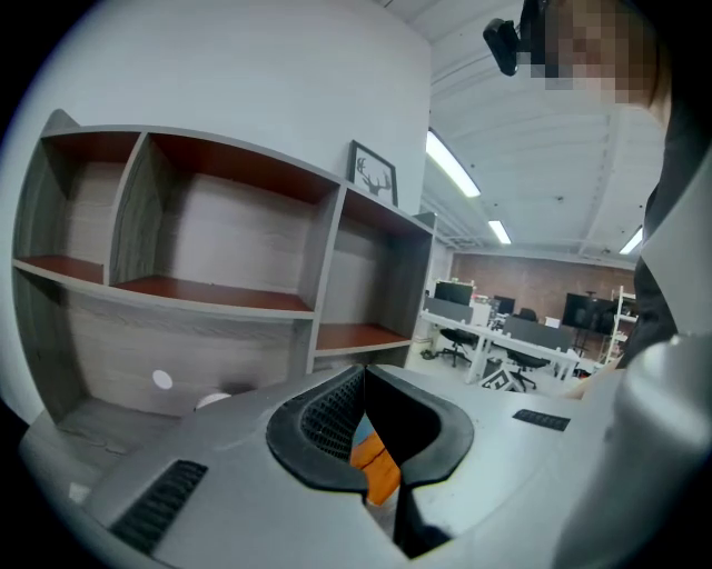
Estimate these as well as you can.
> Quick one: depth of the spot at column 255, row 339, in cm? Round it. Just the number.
32
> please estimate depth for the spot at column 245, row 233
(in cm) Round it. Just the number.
28
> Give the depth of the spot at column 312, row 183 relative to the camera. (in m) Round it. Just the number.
0.25
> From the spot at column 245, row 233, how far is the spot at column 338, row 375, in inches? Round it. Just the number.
13
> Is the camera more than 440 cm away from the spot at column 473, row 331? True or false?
False
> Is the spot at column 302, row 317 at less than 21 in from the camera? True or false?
True
